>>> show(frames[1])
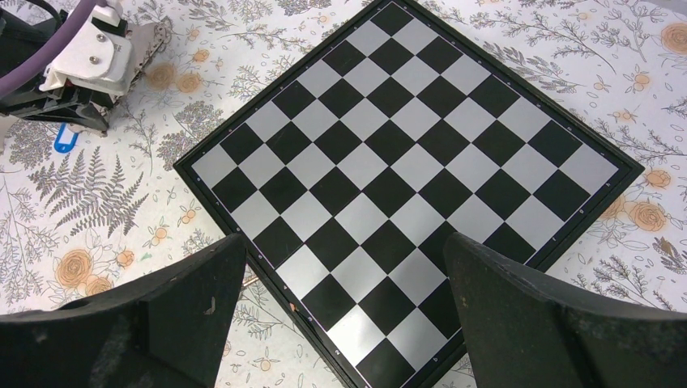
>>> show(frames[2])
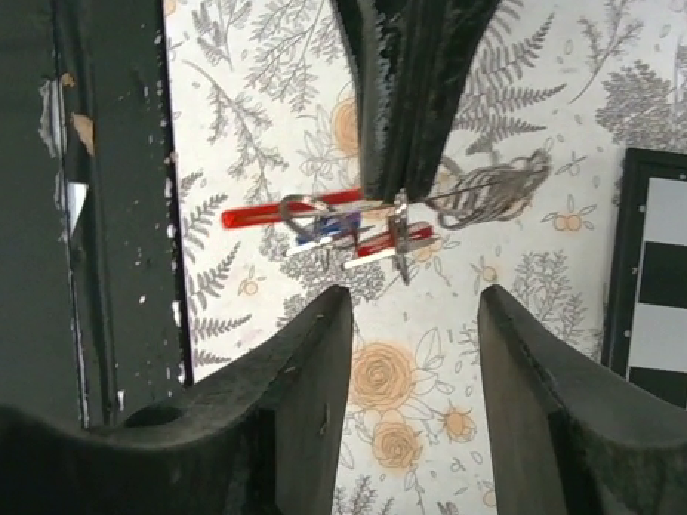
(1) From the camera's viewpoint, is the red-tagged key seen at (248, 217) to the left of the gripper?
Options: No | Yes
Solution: Yes
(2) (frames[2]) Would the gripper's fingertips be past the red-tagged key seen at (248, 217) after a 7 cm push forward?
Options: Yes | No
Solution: No
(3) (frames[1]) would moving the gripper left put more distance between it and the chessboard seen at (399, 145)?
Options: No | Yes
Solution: Yes
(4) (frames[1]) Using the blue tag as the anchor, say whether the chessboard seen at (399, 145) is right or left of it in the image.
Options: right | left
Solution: right
